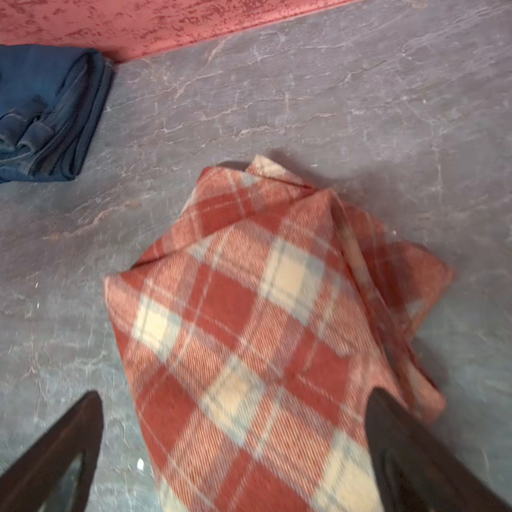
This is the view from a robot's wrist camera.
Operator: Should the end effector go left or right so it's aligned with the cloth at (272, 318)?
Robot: Right
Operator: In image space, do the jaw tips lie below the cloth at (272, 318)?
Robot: Yes
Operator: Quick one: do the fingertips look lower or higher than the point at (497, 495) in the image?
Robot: Higher
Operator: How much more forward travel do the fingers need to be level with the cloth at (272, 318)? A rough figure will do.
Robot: Roughly 11 centimetres
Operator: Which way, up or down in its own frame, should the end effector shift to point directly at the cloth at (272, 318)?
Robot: Down
